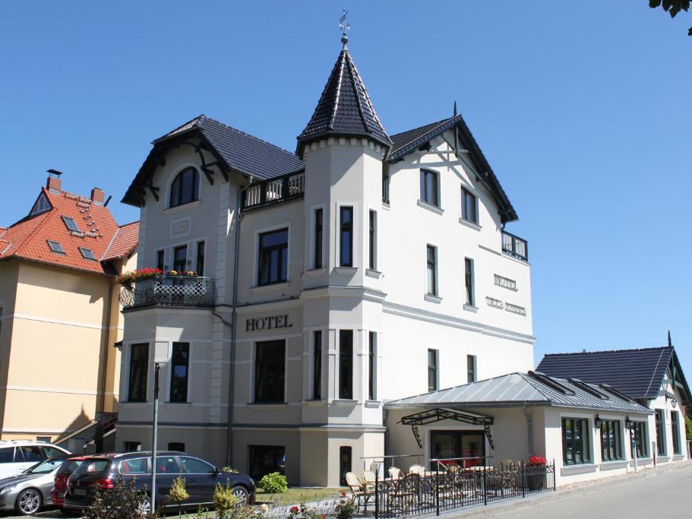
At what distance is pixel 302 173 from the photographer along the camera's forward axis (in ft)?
79.7

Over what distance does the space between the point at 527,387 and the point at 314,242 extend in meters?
7.65

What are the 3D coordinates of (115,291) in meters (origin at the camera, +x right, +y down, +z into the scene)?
(-10.74, 1.49, 34.57)

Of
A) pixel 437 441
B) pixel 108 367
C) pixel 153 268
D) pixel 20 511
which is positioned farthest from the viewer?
pixel 108 367

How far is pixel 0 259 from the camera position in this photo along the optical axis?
31334 millimetres

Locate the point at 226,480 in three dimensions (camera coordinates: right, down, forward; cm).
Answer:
(-270, 501, 1679)

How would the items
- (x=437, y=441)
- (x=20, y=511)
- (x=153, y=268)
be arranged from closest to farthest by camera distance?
1. (x=20, y=511)
2. (x=437, y=441)
3. (x=153, y=268)

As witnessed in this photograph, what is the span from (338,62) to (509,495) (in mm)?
14591

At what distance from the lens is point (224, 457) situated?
79.5 feet

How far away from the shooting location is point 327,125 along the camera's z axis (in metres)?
22.8

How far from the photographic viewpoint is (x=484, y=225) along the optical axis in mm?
29964

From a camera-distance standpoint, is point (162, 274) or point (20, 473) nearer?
point (20, 473)

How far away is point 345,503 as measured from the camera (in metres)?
13.4

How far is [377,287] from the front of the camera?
2264cm

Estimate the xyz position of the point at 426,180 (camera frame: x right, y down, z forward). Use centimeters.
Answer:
(293, -287, 2691)

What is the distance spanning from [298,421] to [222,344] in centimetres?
406

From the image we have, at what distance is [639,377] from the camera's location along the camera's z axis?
33.1 m

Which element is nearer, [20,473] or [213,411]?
[20,473]

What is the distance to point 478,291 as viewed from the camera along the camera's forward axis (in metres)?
28.8

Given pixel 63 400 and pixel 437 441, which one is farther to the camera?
pixel 63 400

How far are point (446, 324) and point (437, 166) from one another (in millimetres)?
5769

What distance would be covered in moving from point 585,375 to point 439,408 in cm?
1621

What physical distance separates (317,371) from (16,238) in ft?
63.1
